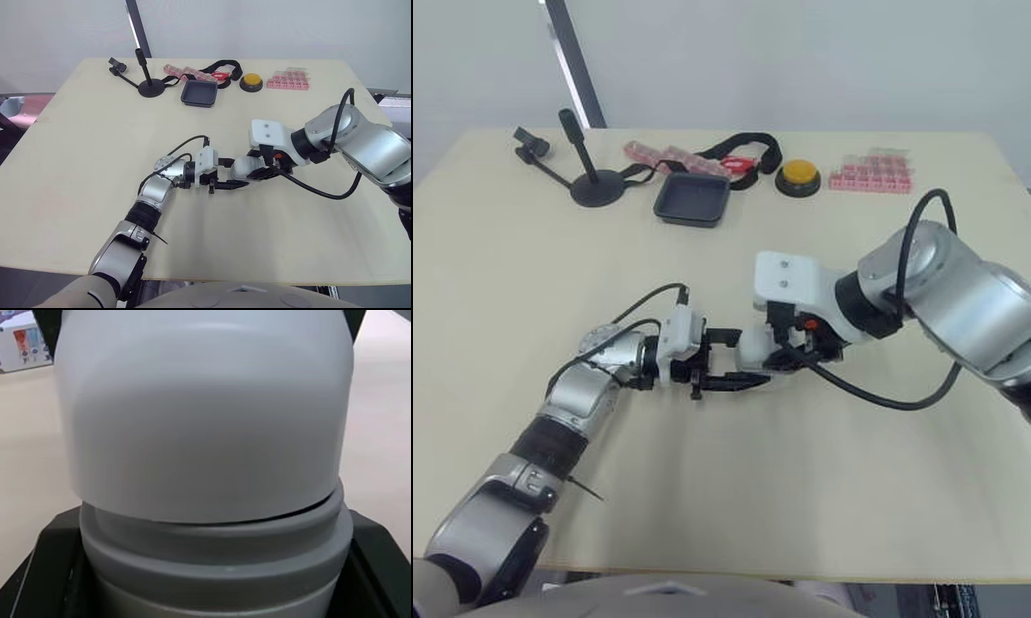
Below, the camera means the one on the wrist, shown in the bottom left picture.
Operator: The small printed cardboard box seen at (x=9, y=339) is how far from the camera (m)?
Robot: Roughly 0.360 metres.
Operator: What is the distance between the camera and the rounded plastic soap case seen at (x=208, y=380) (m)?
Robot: Roughly 0.055 metres.
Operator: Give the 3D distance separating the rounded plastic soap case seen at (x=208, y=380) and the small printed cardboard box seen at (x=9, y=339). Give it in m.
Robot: Roughly 0.352 metres.
